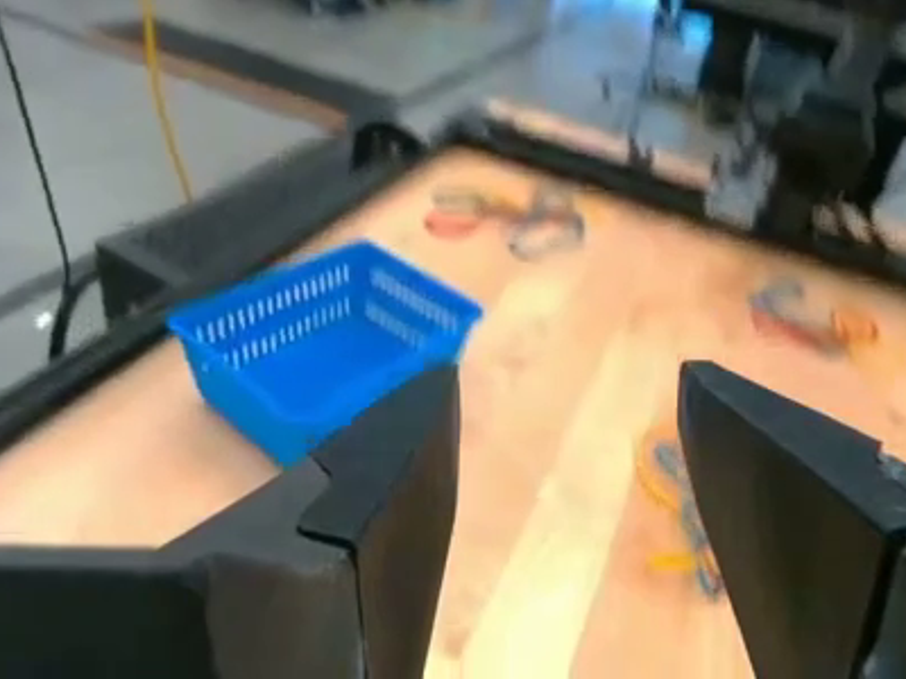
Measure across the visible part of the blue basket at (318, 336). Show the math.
Physical size ~ 15.2 cm
Opposite edges: (208, 404), (416, 270)
Apparent size = sqrt((416 - 208)**2 + (404 - 270)**2) = 247 px
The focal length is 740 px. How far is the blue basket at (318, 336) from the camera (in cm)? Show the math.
Depth = focal length * physical size / apparent size = 740 * 15.2 / 247 = 45.5 cm
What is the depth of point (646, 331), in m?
0.571
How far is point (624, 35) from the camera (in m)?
5.025
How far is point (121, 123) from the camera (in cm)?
266.4
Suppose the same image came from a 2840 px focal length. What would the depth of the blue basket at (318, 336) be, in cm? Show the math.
Depth = focal length * physical size / apparent size = 2840 * 15.2 / 247 = 174.8 cm
